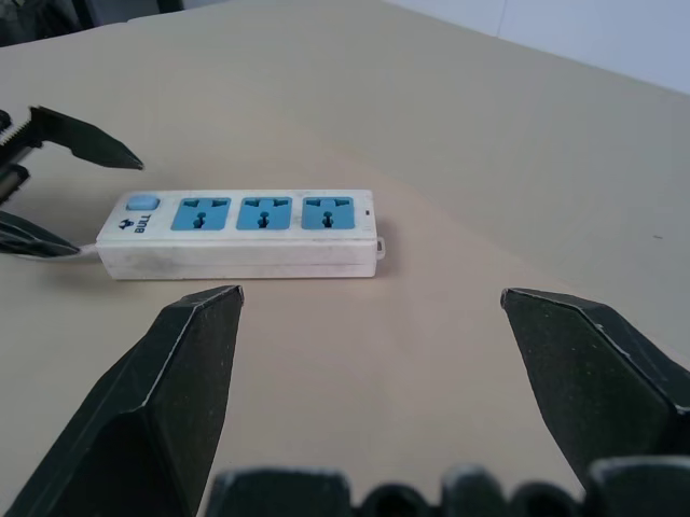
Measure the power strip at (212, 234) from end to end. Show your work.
Real size ≈ 17.2 cm
Edge pixels: (98, 236), (375, 232)
Size in the image = √((375 − 98)² + (236 − 232)²) = 277 px
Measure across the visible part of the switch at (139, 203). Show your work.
Real size ≈ 2.1 cm
Edge pixels: (127, 203), (159, 203)
Size in the image = 159 − 127 = 32 px
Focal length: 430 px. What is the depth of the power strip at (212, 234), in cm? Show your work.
Depth = focal length × real size / size in the image = 430 × 17.2 / 277 = 26.7 cm
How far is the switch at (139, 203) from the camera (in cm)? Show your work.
Depth = focal length × real size / size in the image = 430 × 2.1 / 32 = 28.2 cm
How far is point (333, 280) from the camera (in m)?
0.276
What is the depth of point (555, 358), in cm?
8.1
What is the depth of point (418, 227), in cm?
31.4
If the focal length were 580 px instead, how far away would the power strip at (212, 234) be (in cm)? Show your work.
Depth = focal length × real size / size in the image = 580 × 17.2 / 277 = 36.0 cm
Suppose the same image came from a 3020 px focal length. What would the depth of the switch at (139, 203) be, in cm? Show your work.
Depth = focal length × real size / size in the image = 3020 × 2.1 / 32 = 198.2 cm
